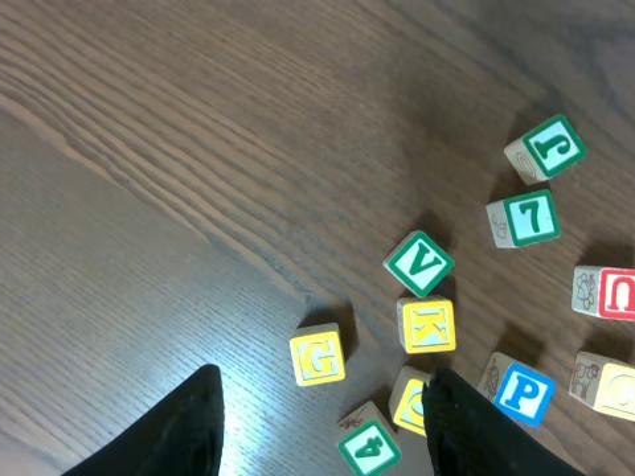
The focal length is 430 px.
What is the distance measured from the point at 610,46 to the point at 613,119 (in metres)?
0.050

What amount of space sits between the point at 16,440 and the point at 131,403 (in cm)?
8.8

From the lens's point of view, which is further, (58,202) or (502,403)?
(58,202)

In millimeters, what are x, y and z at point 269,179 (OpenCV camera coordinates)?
(-33, -40, 295)

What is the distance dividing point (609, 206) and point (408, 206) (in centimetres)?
13.4

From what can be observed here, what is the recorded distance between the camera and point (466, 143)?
0.289 metres

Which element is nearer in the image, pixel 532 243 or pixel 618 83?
pixel 532 243

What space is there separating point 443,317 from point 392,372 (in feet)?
0.190

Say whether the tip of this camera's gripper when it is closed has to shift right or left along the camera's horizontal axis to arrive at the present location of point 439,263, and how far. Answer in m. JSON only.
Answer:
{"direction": "right", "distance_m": 0.074}

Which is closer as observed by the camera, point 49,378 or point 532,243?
point 532,243

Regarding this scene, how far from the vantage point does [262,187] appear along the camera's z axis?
11.62 inches

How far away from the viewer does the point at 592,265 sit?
11.13 inches

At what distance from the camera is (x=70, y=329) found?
0.985ft

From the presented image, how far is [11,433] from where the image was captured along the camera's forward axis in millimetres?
301

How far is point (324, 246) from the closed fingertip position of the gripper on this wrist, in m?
0.199

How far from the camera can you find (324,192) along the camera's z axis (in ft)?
0.961

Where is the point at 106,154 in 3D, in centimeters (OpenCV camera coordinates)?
(-14.8, -5.9, 30.2)

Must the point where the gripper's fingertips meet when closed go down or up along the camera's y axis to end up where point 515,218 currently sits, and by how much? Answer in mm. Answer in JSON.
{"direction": "up", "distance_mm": 45}

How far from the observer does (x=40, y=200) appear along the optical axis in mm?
303

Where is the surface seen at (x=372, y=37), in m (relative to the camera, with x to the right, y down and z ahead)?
(0.038, -0.138, 0.294)

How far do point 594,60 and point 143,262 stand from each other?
0.337 m

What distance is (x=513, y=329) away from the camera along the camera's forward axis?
284mm

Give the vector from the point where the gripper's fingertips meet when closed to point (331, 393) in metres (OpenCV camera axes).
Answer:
(0.010, 0.071, 0.194)

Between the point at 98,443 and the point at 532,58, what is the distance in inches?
15.70

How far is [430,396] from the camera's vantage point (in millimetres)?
91
